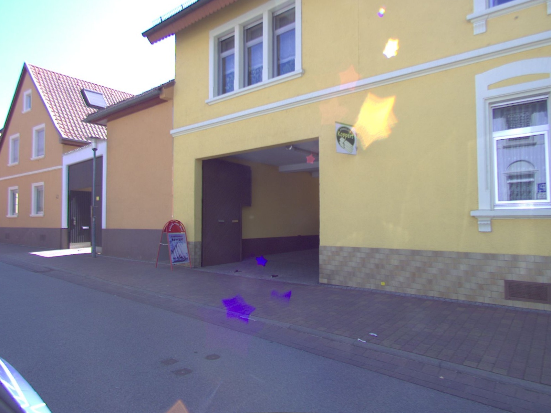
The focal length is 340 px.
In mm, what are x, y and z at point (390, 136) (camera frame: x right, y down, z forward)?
(2286, -1354, 6773)

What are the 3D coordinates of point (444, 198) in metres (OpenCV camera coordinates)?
(3.07, -0.14, 6.16)

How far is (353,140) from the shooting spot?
7.08m

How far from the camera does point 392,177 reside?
6.75 metres

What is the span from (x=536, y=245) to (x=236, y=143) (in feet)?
22.8

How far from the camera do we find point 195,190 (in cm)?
1046

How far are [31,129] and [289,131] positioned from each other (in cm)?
1826

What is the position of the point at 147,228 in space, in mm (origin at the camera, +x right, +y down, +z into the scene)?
(-4368, 731, 11875)

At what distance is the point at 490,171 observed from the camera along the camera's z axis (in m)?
5.70

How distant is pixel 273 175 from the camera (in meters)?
14.2

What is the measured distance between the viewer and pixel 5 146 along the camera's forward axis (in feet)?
72.1

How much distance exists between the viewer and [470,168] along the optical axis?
5.89 metres

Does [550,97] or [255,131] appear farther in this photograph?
[255,131]

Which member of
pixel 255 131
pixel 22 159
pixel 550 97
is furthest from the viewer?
pixel 22 159

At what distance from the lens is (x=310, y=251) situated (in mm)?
14541

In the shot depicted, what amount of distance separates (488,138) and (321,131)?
129 inches

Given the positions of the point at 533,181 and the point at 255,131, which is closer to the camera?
the point at 533,181

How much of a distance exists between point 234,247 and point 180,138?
3.91 meters

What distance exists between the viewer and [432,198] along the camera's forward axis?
20.6 feet

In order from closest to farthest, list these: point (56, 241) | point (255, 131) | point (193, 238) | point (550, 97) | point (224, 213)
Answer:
point (550, 97)
point (255, 131)
point (193, 238)
point (224, 213)
point (56, 241)

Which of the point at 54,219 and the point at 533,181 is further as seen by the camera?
the point at 54,219

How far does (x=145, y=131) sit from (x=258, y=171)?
14.1ft

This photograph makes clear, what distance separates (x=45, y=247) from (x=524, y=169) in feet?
67.0
